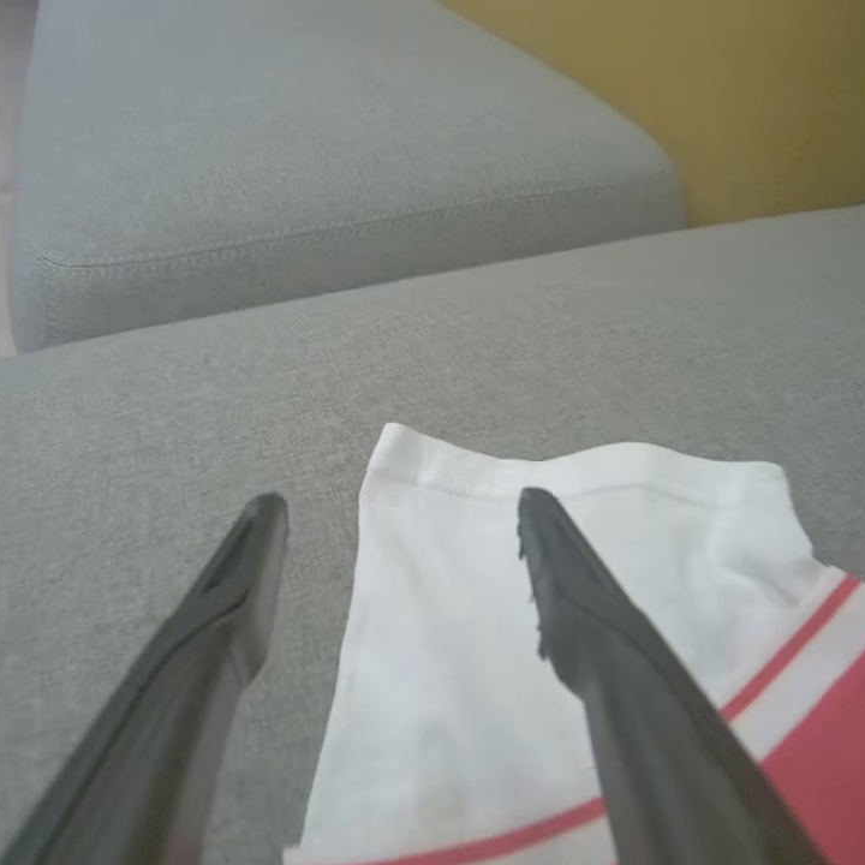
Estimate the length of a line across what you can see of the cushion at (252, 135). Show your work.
True span ~ 51.2 cm
Edges: (18, 179), (564, 77)
Apparent span = sqrt((564 - 18)**2 + (179 - 77)**2) = 555 px
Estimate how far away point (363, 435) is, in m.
0.215
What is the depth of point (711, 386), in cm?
23.4
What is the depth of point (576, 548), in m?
0.090
